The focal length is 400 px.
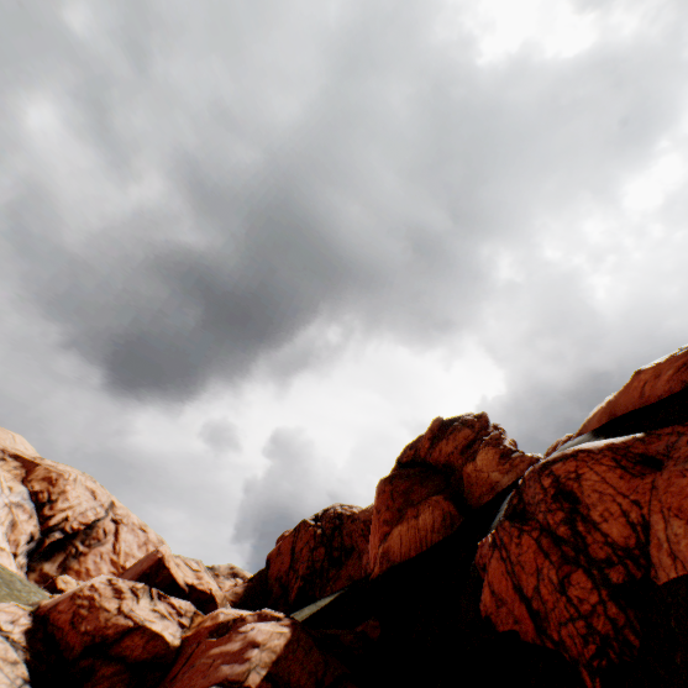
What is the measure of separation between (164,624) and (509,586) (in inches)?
611

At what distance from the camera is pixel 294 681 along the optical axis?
43.1 feet

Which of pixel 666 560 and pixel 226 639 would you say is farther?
pixel 226 639

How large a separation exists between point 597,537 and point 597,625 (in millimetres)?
1745

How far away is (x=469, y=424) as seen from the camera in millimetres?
26639

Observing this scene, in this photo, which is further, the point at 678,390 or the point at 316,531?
the point at 316,531

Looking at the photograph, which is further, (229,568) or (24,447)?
(229,568)

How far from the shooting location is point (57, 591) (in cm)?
4199

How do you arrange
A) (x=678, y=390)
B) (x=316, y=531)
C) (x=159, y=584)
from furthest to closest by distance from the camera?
(x=316, y=531) → (x=159, y=584) → (x=678, y=390)

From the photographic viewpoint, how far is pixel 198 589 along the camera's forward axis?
2162 centimetres

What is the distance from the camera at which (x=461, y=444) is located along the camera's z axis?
1017 inches

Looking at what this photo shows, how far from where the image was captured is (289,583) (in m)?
39.8

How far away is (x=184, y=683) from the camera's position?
45.8ft

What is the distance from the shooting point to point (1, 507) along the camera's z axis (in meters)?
45.7

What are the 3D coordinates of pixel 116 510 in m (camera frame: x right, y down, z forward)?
(-35.92, 26.32, 61.84)

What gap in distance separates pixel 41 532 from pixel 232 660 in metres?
51.6

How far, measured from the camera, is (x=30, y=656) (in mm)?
14878

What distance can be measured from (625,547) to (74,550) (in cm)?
6768

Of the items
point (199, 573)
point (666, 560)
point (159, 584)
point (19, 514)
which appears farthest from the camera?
point (19, 514)

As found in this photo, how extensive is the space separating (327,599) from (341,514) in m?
15.7

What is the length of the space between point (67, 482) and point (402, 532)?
5244 centimetres

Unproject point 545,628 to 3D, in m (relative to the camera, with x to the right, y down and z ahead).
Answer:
(4.49, 6.37, 9.08)

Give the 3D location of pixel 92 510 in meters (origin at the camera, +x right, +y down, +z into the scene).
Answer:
(-36.67, 24.25, 56.88)
